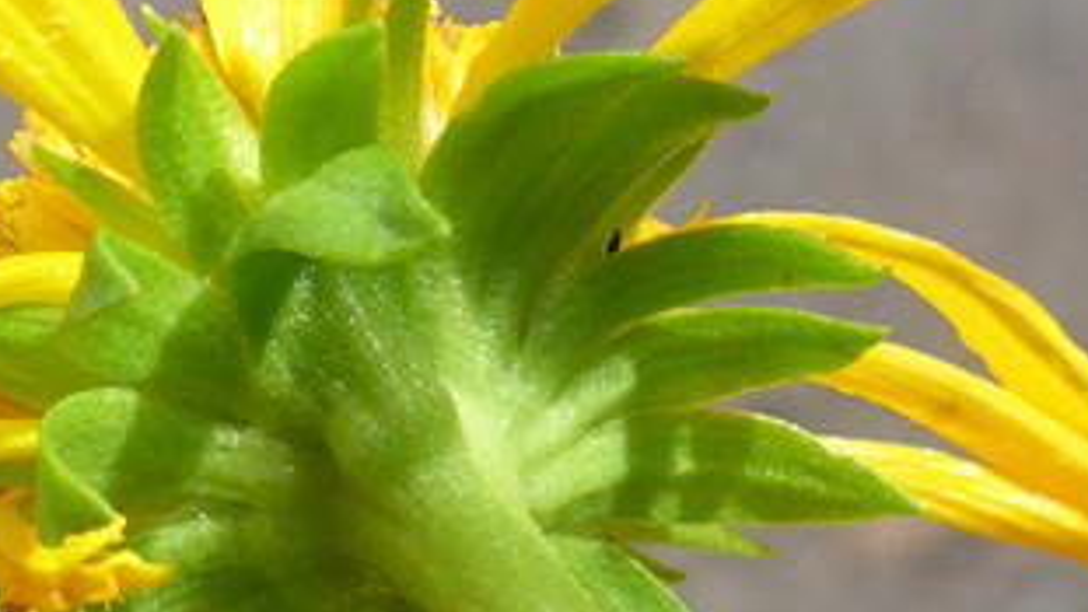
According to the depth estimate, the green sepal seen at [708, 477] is 12.7 centimetres from the camera.
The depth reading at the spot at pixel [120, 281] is 12.3 centimetres.
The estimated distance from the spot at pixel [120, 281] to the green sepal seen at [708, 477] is 1.7 centimetres.
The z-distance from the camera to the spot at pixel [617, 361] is 12.7 centimetres.
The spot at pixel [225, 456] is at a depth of 12.3 centimetres.
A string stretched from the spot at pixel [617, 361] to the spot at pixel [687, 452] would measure 0.3 centimetres.
